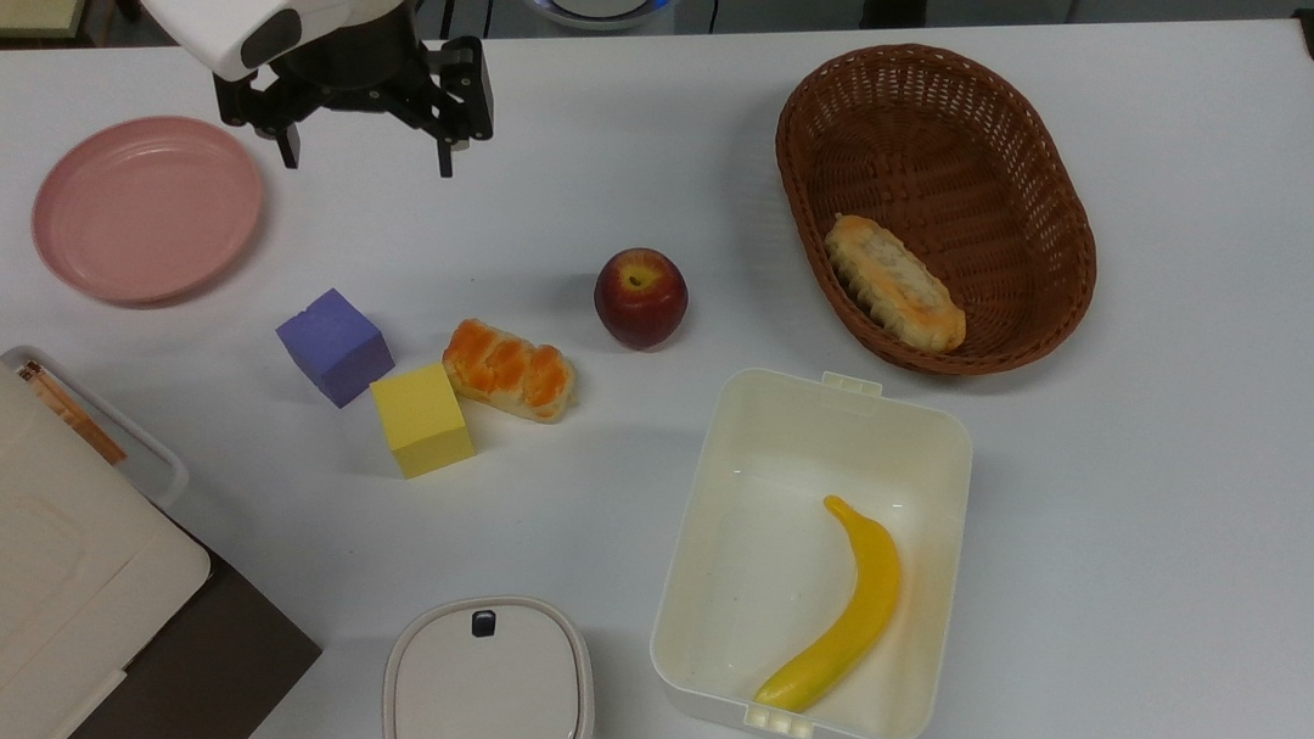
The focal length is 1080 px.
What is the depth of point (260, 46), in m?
0.488
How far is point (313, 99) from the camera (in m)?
0.596
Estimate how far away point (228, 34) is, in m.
0.471
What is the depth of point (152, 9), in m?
0.477
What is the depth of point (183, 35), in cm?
47.4
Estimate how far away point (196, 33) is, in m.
0.470
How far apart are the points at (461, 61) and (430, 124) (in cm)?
5.1
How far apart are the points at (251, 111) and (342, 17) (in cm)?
14.7
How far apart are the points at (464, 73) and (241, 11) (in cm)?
14.1
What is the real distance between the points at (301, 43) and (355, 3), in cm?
4.7
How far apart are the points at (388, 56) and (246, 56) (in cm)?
8.6
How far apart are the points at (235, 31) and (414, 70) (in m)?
0.130
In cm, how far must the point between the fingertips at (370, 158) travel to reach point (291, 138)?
4.8
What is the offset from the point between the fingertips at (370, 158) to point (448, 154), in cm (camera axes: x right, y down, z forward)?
5.3, 0.2, -1.8
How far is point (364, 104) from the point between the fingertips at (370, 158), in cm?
7.0
